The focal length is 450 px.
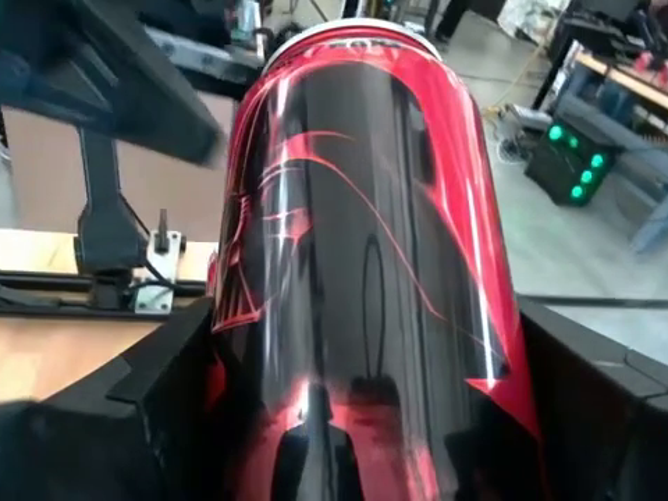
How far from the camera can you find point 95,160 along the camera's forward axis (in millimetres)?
514

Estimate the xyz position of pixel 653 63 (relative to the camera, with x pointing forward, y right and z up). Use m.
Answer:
(3.381, 2.328, 1.367)

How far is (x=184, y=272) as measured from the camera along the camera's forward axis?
75.7 cm

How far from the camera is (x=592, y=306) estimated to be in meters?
2.55

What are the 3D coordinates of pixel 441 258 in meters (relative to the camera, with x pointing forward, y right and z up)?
(0.088, 0.021, -0.001)

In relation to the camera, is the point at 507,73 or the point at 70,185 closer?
the point at 70,185

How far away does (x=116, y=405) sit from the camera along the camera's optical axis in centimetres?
6.0

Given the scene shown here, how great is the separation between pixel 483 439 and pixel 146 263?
60.3cm

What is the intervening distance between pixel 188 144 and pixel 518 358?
0.10 m

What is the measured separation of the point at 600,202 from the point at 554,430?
430.0 cm

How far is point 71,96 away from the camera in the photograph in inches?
5.43

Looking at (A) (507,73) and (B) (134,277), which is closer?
(B) (134,277)

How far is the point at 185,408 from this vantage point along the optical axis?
8.0 centimetres

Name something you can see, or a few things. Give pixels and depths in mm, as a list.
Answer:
- blue-framed workbench (661,125): 3403 mm
- glossy red-and-black can (365,279): 85 mm

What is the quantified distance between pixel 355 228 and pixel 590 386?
0.05 meters

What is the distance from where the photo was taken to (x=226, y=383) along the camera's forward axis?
8.5 cm

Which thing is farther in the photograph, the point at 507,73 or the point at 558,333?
the point at 507,73

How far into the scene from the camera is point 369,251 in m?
0.09
